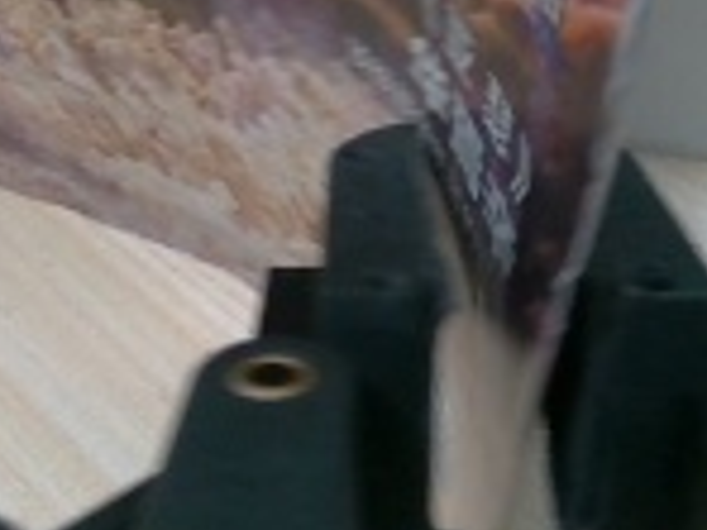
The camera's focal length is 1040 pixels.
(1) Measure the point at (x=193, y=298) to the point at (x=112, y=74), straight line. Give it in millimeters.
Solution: Around 55 millimeters, point to point.
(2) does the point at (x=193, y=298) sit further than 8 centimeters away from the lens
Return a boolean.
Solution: true
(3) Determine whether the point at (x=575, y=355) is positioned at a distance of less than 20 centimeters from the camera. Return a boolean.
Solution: true
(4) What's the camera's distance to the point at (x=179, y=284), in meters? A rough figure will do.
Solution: Estimated at 0.18 meters.
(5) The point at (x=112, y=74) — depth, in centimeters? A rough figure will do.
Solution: I'd say 14 centimeters.
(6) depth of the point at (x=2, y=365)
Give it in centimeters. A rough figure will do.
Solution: It's about 18 centimeters away.
